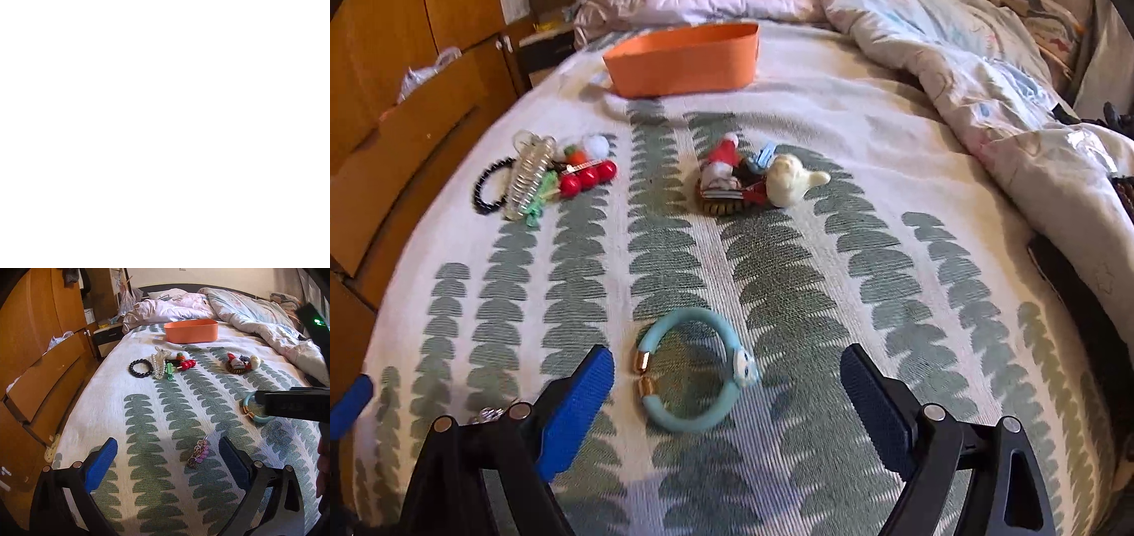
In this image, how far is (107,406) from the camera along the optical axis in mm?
213

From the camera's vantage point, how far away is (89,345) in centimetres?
125.6

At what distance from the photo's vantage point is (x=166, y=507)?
0.320 ft

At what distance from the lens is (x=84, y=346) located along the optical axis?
1.148m

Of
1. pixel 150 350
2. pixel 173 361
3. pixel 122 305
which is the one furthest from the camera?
pixel 122 305

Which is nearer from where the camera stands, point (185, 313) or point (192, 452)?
point (192, 452)

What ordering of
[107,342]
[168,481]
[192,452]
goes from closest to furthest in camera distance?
1. [168,481]
2. [192,452]
3. [107,342]

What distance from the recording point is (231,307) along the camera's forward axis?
73.5 centimetres

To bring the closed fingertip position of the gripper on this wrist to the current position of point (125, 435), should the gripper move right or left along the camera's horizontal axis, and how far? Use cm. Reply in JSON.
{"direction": "left", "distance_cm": 5.5}

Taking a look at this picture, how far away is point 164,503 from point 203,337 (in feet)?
1.510

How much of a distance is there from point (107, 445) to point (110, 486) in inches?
2.68

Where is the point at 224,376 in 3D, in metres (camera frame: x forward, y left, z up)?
(0.250, -0.128, 0.055)

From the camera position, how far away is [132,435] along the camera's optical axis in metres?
0.169

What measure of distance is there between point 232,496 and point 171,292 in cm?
146.2

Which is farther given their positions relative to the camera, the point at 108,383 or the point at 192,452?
the point at 108,383

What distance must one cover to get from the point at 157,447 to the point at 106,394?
0.157m

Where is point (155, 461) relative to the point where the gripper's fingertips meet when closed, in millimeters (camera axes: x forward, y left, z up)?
(10, 11, -35)

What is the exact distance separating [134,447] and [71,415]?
194 mm

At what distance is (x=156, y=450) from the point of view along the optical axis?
152 mm

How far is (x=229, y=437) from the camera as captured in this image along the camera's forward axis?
0.155 meters

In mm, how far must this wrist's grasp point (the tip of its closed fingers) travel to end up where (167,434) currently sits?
41

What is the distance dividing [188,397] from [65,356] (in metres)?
0.957

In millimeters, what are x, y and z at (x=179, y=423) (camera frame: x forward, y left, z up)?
(183, -20, -30)

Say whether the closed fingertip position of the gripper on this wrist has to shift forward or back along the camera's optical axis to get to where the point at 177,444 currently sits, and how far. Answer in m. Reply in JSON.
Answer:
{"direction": "forward", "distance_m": 0.027}

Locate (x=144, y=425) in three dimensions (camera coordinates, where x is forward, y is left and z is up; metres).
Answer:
(0.181, 0.030, -0.034)

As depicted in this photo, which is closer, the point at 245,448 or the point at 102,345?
the point at 245,448

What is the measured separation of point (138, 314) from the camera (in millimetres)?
755
